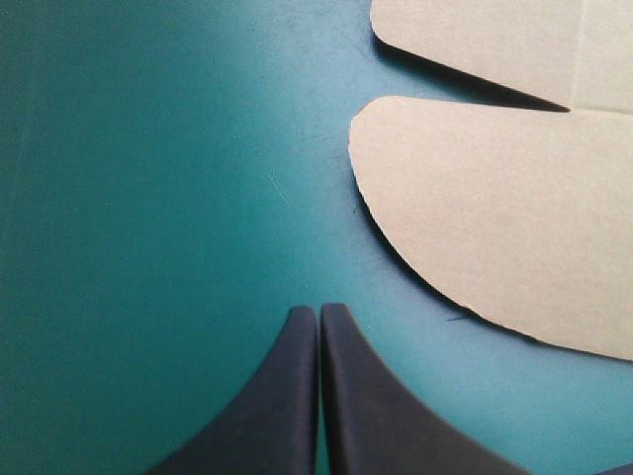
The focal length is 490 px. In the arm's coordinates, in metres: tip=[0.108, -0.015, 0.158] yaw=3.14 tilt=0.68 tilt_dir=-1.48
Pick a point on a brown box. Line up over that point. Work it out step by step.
Brown box: at (514, 41)
Spot straight below the gripper: (333, 353)
Offset right in the image ≈ 0.088 m
Offset up in the image ≈ 0.134 m
Image right, in the arm's axes = (cos(yaw), sin(yaw)) = (cos(3.14), sin(3.14)) = (-1.000, 0.002)
Image up, in the arm's axes = (-sin(yaw), cos(yaw)) = (-0.002, -1.000)
Move = offset right * image right + offset up * image up = 0.088 * (-1.000, 0.002) + 0.134 * (-0.002, -1.000) = (-0.088, -0.134) m
Target = tip + move = (0.108, -0.015) + (-0.088, -0.134) = (0.020, -0.149) m
Distance to move = sqrt((-0.088)^2 + (-0.134)^2) = 0.160 m
Lined up already (within 0.02 m)? 0.160 >= 0.02, so no
